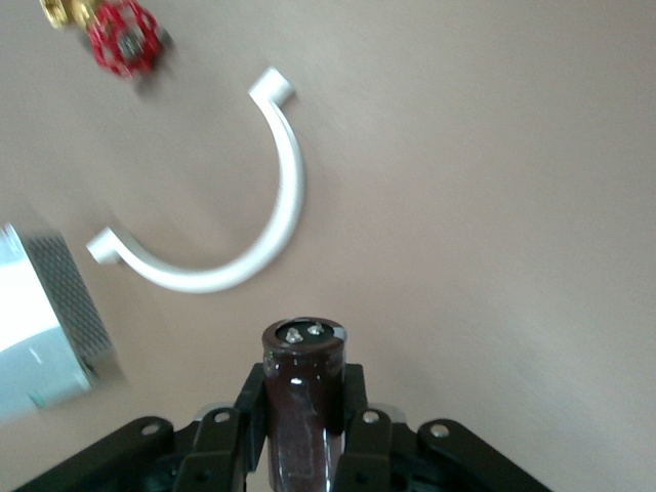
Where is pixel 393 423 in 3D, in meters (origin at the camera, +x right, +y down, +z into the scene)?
(0.019, 0.054, 0.123)

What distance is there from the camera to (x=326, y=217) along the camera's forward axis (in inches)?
11.69

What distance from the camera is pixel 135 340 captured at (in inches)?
13.12

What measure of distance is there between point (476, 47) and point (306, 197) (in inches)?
6.11

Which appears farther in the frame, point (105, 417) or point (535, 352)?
point (105, 417)

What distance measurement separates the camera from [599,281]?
0.276 metres

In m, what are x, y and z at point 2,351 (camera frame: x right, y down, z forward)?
(-0.257, 0.079, 0.308)

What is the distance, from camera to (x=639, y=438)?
0.285 meters

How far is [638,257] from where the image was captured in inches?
10.65

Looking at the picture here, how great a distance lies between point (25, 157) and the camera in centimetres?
32.6

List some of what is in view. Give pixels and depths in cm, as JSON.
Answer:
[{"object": "valve", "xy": [121, 41], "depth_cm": 26.6}, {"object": "dark brown capacitor", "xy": [303, 395], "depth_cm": 13.2}, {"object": "grey box", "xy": [46, 318], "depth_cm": 29.8}]

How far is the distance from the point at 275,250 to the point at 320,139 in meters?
0.088

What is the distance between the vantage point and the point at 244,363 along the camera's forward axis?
32.1 centimetres

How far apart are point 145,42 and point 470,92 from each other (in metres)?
0.232

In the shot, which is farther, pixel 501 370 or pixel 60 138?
pixel 60 138

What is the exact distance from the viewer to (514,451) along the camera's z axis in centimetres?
29.9

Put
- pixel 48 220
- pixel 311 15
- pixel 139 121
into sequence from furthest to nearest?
1. pixel 48 220
2. pixel 139 121
3. pixel 311 15

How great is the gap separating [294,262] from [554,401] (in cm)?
21.8
